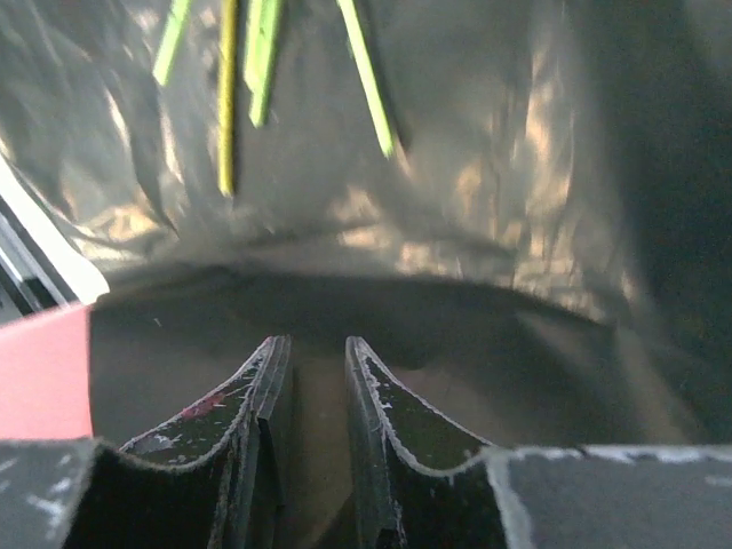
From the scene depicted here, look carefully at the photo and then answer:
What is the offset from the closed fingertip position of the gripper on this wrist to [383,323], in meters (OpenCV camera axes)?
(0.022, -0.003, 0.044)

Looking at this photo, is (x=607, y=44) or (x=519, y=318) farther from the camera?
(x=519, y=318)

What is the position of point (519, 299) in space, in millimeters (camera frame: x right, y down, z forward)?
(55, 9, 182)

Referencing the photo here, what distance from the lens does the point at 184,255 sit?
0.849ft

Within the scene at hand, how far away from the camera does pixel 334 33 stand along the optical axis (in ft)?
0.66

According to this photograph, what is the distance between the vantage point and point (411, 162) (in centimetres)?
19.8

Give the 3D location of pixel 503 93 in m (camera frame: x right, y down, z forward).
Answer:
(0.048, -0.064, 0.178)

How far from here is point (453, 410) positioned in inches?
6.42

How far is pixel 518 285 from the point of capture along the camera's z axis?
18.9 centimetres

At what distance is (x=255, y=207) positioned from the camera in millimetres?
238

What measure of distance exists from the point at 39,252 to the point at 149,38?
0.19m

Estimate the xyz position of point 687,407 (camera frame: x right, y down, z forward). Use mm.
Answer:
(89, 37, 143)

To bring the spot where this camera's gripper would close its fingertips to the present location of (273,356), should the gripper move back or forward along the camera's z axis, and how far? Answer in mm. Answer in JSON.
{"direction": "back", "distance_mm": 28}

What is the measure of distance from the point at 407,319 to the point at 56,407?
0.12 metres

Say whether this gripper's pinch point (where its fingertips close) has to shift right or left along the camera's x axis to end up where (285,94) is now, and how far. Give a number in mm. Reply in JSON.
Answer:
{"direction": "left", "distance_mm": 21}

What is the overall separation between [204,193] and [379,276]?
0.11 meters

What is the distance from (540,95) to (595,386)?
98 millimetres

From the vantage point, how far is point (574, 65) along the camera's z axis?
16.5 cm

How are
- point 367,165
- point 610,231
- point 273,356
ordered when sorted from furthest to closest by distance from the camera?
1. point 367,165
2. point 610,231
3. point 273,356

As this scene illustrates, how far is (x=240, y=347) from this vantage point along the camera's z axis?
0.638ft

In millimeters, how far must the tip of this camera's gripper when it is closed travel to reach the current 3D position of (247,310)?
74

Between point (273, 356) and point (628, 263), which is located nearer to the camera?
point (273, 356)

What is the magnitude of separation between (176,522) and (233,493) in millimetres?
18

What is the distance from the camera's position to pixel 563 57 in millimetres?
167

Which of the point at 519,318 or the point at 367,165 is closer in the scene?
the point at 519,318

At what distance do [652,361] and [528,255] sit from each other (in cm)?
5.4

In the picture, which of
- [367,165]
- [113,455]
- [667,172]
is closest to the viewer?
[113,455]
